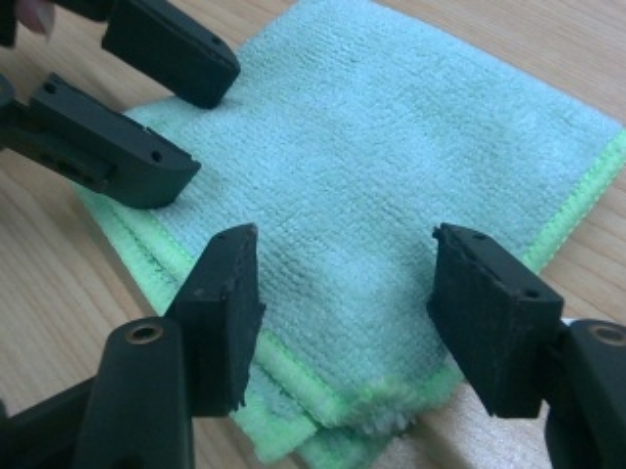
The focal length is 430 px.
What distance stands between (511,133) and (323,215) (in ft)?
0.19

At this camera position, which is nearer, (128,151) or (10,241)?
(128,151)

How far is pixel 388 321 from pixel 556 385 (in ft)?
0.11

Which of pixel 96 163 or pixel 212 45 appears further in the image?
pixel 212 45

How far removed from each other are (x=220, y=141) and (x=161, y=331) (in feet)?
0.24

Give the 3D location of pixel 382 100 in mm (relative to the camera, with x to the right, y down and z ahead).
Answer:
(21, -40, 128)

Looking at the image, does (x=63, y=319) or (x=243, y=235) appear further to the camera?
(x=63, y=319)

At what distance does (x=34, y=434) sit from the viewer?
0.06 metres

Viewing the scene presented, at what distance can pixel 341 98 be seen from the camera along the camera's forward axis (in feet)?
0.43

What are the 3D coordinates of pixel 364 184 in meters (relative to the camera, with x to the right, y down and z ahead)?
(0.013, -0.013, 0.109)

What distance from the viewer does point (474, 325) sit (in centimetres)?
7.7

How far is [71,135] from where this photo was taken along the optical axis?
10.1 centimetres

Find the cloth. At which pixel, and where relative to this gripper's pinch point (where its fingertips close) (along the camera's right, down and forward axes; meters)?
(386, 126), offset (0.013, -0.038, 0.010)

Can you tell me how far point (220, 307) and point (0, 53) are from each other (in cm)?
19.7

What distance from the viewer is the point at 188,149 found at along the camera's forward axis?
4.86 inches

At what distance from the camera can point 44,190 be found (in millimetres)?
143

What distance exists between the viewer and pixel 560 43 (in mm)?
179

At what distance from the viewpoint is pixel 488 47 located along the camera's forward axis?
7.03 inches
